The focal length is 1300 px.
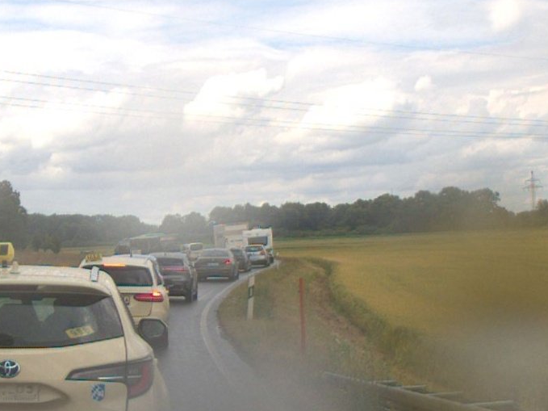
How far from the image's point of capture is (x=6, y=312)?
697 cm

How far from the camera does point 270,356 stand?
60.3 feet

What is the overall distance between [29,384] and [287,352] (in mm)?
12877

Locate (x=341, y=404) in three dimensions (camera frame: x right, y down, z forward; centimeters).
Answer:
(66, 188, 1301)

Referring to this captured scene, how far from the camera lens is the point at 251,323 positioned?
25.5 m

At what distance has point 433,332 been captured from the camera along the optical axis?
1152 inches

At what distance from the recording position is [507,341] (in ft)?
91.7

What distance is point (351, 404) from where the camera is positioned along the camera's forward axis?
40.2 ft

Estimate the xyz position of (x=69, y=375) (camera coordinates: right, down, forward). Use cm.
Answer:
(-101, 80, 641)

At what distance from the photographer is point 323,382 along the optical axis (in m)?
14.6

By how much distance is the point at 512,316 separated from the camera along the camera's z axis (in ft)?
119

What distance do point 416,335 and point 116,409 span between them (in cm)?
2376

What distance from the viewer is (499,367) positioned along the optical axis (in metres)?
21.6

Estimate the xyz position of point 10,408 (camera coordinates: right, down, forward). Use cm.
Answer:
(-131, 97, 638)

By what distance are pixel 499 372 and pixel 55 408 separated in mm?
16210
